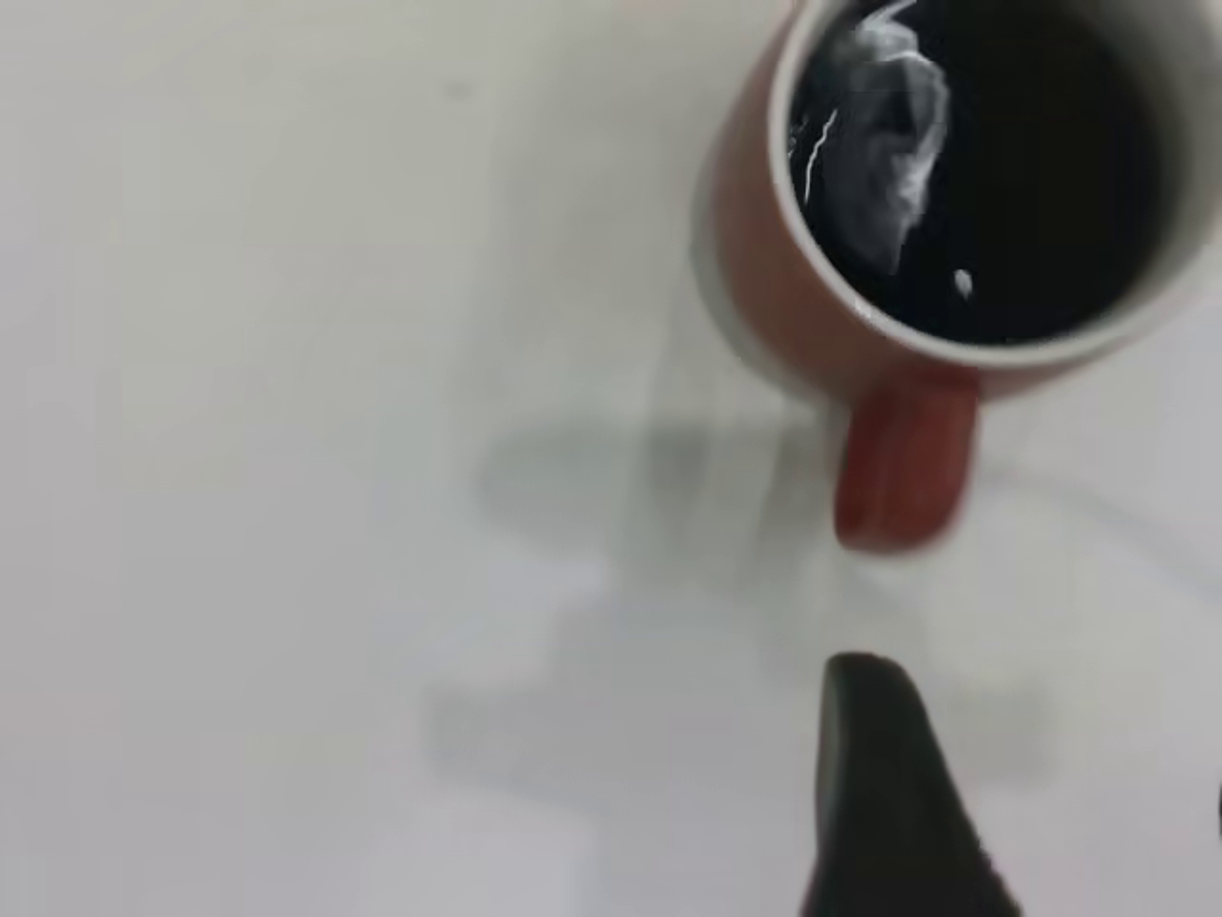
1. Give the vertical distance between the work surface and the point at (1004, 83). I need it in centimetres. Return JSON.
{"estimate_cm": 6.1}
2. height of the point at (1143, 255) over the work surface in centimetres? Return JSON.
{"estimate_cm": 7.5}
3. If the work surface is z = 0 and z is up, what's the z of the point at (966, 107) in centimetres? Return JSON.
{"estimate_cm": 5.9}
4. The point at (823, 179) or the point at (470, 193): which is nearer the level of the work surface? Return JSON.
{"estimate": "point at (470, 193)"}
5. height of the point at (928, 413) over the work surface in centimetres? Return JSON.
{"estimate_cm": 7.7}
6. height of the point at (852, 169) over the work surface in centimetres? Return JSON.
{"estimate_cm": 5.7}
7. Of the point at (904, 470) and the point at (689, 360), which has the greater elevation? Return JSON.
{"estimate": "point at (904, 470)"}
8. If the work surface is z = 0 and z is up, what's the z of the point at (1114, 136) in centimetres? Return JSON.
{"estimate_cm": 6.7}
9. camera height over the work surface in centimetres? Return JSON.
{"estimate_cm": 30.8}
